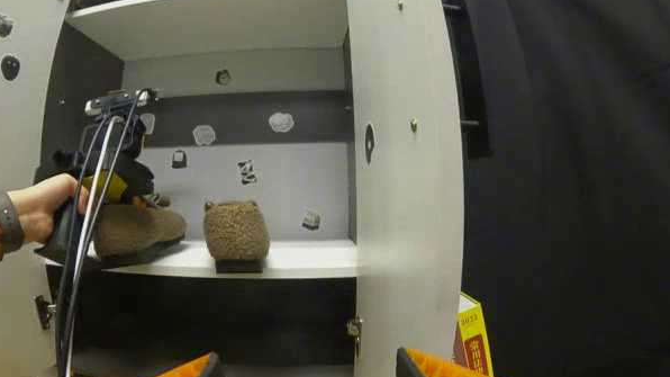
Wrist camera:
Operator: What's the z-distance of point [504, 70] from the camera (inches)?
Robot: 36.5 inches
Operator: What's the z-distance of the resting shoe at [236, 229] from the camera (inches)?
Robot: 15.5 inches
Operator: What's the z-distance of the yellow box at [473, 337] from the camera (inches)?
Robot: 19.3 inches
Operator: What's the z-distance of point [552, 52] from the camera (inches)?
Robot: 33.2 inches
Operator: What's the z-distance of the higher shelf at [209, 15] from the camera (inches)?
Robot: 20.8 inches
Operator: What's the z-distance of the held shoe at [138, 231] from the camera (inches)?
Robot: 15.9 inches
